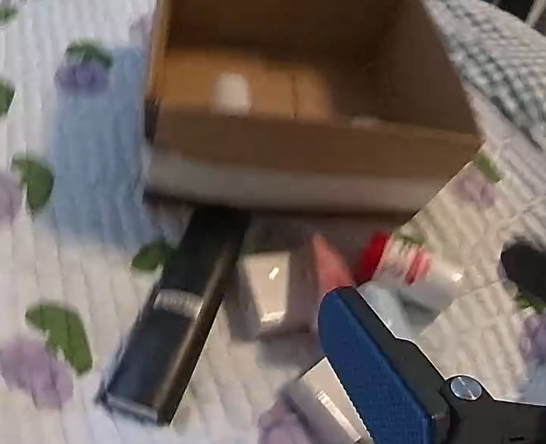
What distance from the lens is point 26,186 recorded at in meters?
0.276

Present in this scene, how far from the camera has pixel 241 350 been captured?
0.277m

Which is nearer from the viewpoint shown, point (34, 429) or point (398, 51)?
point (34, 429)

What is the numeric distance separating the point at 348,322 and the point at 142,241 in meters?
0.220

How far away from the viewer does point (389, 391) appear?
0.086 metres

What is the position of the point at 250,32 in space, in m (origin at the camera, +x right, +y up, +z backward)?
(-0.015, 0.169, -0.402)

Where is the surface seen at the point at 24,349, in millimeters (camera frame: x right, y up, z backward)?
(-128, -73, -222)

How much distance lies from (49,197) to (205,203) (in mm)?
104

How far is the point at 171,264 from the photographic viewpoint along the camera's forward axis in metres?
0.285

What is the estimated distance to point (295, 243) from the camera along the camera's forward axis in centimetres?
33.8

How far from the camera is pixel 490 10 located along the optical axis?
0.628 meters

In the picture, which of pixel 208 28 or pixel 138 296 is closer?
pixel 138 296

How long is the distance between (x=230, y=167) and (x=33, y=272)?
0.433 feet

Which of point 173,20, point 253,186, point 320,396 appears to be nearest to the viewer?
point 320,396

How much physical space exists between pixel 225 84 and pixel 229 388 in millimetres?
217

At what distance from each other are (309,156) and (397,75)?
0.608 feet

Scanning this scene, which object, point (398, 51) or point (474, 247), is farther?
point (398, 51)

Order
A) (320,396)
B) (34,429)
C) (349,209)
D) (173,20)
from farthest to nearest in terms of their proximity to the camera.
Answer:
(173,20) → (349,209) → (320,396) → (34,429)

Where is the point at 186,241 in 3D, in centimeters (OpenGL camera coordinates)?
(-5.6, -1.2, -30.0)

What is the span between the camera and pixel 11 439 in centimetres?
18.5

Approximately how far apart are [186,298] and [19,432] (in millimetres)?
119

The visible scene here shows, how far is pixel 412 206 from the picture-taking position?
1.116 feet

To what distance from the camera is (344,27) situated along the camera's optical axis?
40.9cm
